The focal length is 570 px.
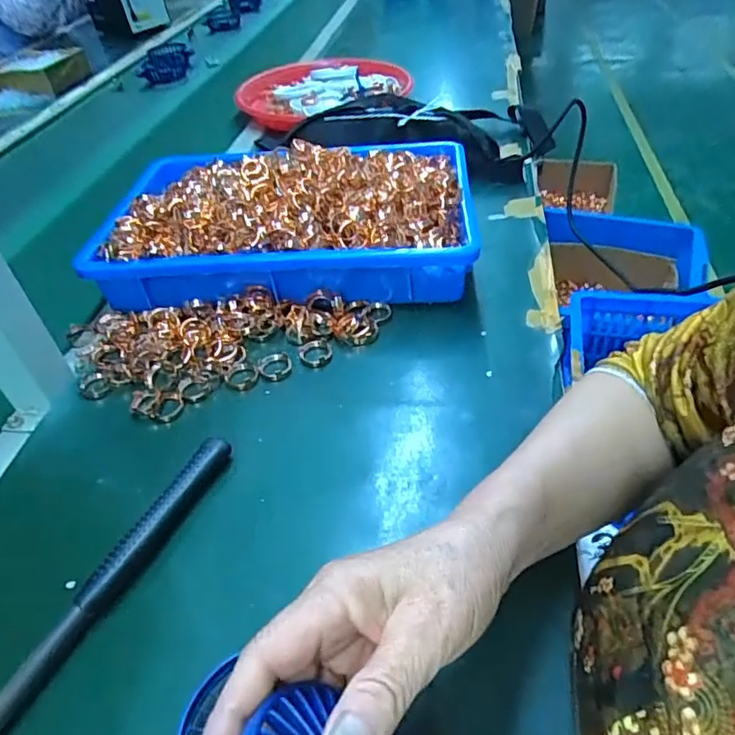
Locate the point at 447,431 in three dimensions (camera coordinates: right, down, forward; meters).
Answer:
(0.058, 0.047, 0.414)

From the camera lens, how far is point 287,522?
1.216ft

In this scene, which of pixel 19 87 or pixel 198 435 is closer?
pixel 198 435

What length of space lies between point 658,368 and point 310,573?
238 millimetres

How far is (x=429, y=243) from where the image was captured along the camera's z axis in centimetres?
51.3

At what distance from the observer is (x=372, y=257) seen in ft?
1.587

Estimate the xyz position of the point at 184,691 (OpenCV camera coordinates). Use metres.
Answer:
(-0.099, 0.176, 0.307)

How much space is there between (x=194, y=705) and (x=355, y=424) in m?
0.205

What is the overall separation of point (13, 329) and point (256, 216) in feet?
0.691

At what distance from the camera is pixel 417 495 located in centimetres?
37.9

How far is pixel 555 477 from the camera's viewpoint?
0.952ft

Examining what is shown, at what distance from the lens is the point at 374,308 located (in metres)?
0.519

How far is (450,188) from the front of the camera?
1.788 feet

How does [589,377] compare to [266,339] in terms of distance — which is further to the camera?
[266,339]

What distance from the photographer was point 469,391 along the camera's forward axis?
44.4 centimetres

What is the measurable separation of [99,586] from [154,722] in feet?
0.266

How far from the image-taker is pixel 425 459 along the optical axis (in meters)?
0.398

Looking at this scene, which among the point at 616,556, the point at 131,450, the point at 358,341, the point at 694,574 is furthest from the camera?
the point at 358,341

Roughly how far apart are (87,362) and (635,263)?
1.199 m

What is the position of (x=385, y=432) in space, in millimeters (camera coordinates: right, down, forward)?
(14, 48, 417)

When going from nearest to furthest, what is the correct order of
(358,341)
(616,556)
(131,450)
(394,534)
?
(616,556) → (394,534) → (131,450) → (358,341)

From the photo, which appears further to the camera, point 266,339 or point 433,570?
point 266,339

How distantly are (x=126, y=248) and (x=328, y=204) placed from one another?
0.184 metres
